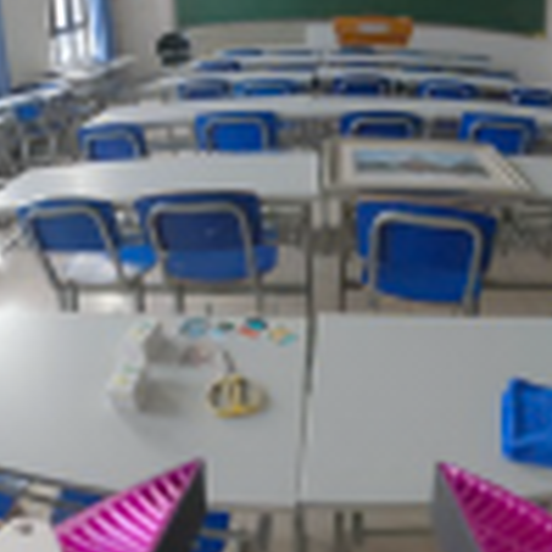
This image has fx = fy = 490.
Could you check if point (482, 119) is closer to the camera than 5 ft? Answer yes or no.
No
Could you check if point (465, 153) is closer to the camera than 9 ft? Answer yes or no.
Yes
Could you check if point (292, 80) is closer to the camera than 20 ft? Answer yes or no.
Yes
